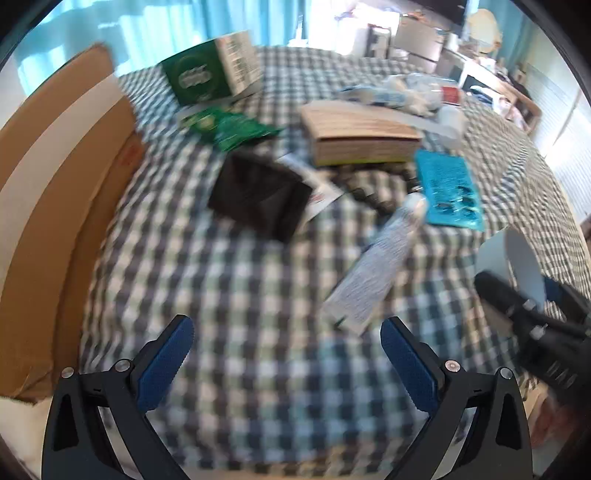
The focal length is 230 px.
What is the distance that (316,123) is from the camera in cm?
16.6

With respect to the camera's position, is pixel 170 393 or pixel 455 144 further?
pixel 455 144

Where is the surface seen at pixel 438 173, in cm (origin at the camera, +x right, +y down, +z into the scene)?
(14.9, -7.7, 17.8)

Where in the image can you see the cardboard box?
(56, 207)

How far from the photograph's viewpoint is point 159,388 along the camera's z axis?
6.3 centimetres

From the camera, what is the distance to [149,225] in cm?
15.4

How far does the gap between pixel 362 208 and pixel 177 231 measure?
0.466 feet

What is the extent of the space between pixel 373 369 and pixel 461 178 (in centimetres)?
20.0

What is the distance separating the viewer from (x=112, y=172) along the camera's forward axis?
14.6 cm

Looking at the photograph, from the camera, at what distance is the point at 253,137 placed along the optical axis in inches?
7.62

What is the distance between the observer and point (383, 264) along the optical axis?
144 mm

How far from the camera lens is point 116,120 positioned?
13.1 cm

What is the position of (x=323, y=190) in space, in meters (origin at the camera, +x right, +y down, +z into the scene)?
(0.028, -0.049, 0.174)

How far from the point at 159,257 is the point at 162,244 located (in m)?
0.01

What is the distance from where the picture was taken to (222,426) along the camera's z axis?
9.8 centimetres

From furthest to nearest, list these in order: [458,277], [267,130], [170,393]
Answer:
[267,130] > [458,277] > [170,393]

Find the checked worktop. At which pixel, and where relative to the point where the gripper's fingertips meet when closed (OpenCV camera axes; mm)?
(258, 387), offset (-16, 43, -18)

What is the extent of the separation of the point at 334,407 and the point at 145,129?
1.105ft

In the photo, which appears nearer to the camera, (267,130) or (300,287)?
(300,287)
